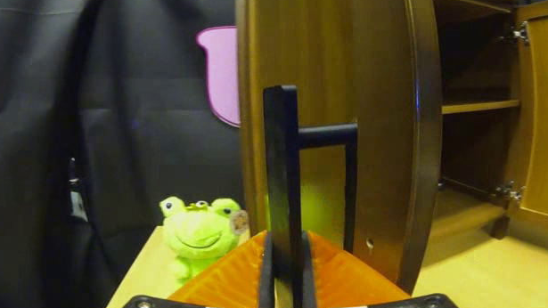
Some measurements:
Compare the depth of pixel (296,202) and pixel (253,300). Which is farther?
Pixel (296,202)
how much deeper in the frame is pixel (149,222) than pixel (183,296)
43.7 cm
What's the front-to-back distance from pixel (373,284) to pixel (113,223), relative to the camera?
42.5 cm
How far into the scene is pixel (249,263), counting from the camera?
11.4 cm
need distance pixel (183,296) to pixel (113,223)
53.7 cm
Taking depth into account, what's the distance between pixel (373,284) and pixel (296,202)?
4.8 cm
